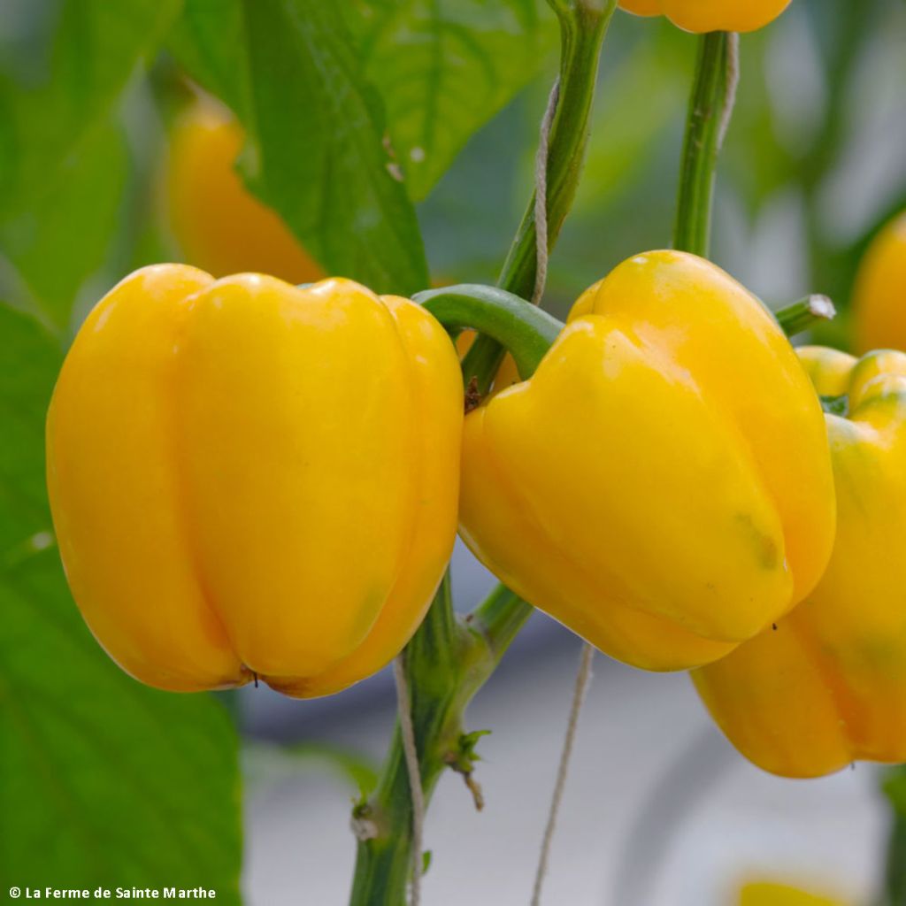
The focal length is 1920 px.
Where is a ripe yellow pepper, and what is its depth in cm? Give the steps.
Location: (254, 479)
Endpoints: (247, 681), (257, 275)
Size in the image = sqrt((257 - 247)**2 + (681 - 275)**2) = 406 px
Actual size ~ 8.5 cm
Distance = focal length * actual size / size in the image = 1920 * 8.5 / 406 = 40.2 cm
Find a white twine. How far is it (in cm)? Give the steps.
Location: (542, 194)
Endpoints: (535, 304), (557, 78)
Size in the image = sqrt((557 - 535)**2 + (304 - 78)**2) = 227 px
Actual size ~ 5.0 cm
Distance = focal length * actual size / size in the image = 1920 * 5.0 / 227 = 42.3 cm
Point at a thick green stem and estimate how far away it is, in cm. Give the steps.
Location: (502, 615)
Endpoints: (387, 901), (591, 0)
Size in the image = sqrt((591 - 387)**2 + (901 - 0)**2) = 924 px
Actual size ~ 21.8 cm
Distance = focal length * actual size / size in the image = 1920 * 21.8 / 924 = 45.3 cm
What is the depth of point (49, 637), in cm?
53.7
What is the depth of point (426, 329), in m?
0.41
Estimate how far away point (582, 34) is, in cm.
40.6
